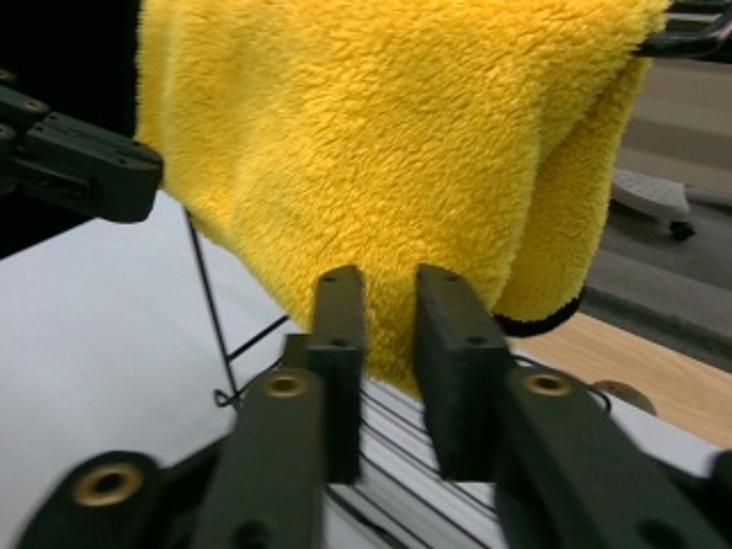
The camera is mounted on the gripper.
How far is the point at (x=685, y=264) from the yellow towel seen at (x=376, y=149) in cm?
169.2 cm.

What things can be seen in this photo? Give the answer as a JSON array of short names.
["yellow towel", "black wire rack", "black gripper fingers", "white surface", "wooden surface"]

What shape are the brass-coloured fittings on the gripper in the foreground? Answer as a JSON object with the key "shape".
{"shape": "round"}

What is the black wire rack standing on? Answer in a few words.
A white surface

